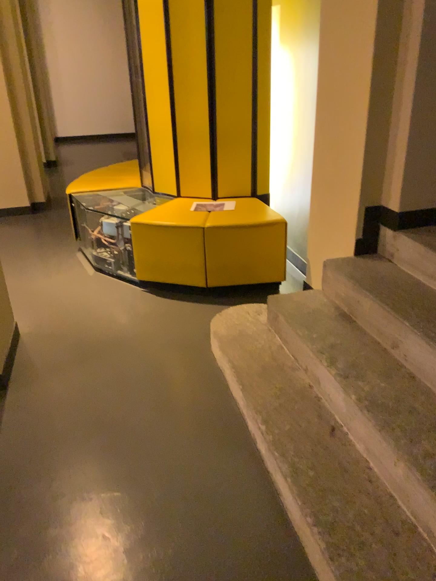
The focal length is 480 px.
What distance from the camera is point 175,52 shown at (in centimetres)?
319

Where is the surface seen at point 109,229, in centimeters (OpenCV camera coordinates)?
(-78, -40, 347)

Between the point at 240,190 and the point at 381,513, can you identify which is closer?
the point at 381,513

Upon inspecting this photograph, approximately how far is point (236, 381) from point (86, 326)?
44.8 inches

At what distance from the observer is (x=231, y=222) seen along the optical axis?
2965 mm

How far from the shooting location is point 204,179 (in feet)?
11.4

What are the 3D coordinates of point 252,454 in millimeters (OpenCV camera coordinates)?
(135, 655, 1862)

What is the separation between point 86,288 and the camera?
131 inches

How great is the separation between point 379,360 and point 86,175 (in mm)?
3100

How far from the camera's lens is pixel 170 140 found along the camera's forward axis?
11.4 feet

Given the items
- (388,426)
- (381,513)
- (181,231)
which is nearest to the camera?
(381,513)

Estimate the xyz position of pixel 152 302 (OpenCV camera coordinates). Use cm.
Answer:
(-42, 11, 312)

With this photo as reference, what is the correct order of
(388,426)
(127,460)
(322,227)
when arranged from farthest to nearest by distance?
(322,227) → (127,460) → (388,426)

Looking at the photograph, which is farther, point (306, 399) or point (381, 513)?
point (306, 399)

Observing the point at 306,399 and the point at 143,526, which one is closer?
the point at 143,526

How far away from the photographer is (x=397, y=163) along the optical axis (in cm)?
222

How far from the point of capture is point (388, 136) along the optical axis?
2.23m

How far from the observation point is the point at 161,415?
6.89ft

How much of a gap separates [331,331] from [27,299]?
6.72 ft

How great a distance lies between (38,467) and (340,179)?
197 centimetres

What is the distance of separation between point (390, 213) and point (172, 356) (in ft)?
4.26

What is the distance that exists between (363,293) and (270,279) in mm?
1071

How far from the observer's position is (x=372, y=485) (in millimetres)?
1534
